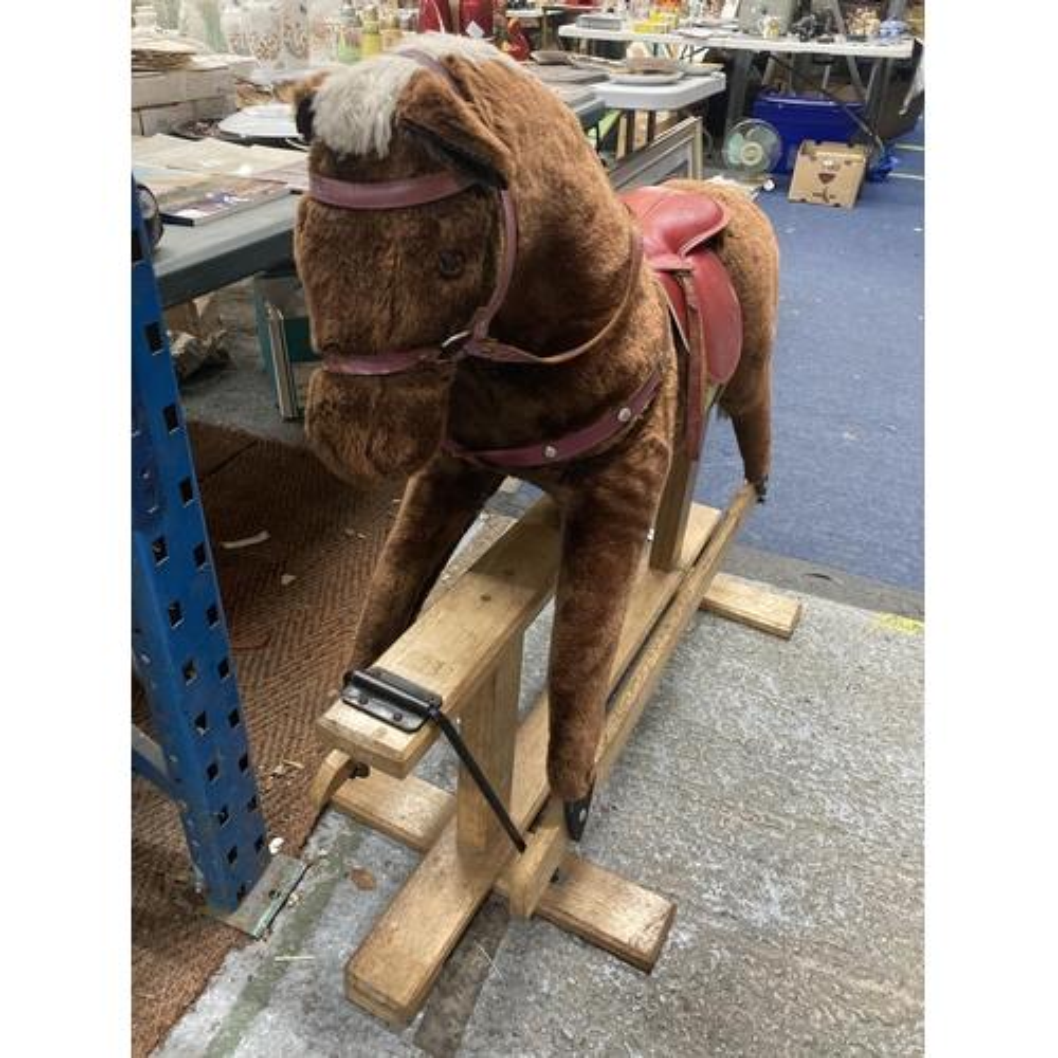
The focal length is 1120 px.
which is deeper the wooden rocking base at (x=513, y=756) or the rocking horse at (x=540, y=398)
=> the wooden rocking base
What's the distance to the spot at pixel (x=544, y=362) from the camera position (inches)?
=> 39.5 inches
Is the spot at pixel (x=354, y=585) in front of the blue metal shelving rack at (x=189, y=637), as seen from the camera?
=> no
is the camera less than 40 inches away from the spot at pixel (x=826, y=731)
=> no
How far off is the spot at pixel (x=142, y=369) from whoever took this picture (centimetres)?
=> 101.8 centimetres
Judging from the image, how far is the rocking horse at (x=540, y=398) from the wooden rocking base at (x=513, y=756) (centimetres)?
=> 53.5 centimetres
